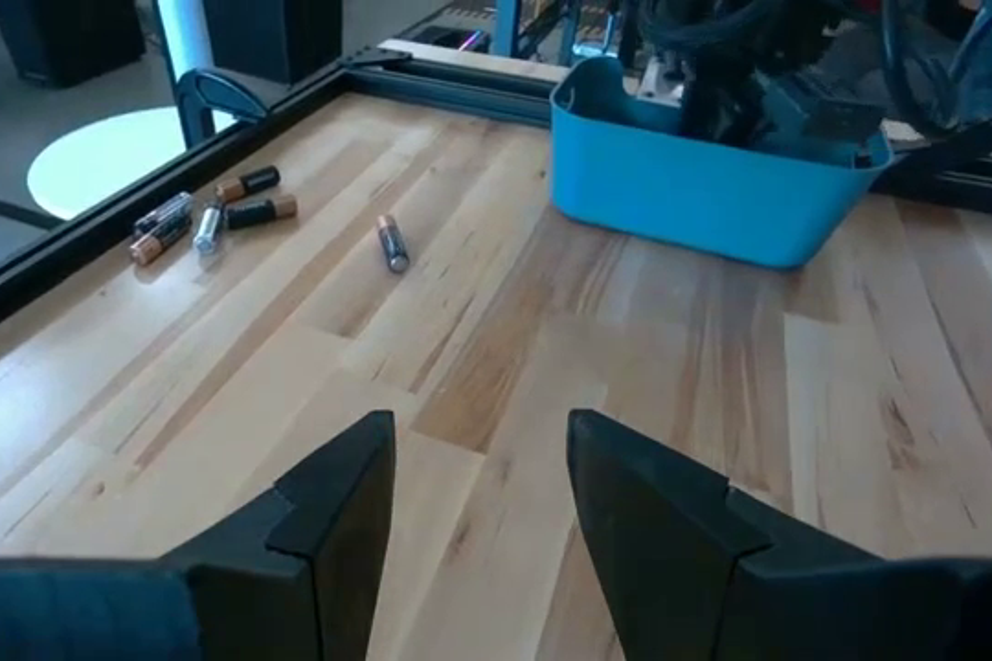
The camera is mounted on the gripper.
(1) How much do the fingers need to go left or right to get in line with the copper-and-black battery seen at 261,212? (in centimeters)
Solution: The off-center distance of the copper-and-black battery seen at 261,212 from the gripper centerline is 13.0 cm to the left.
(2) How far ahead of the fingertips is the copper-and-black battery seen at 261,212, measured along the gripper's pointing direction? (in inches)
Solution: The forward offset of the copper-and-black battery seen at 261,212 from the gripper's fingertips along the tool axis is 12.3 in.
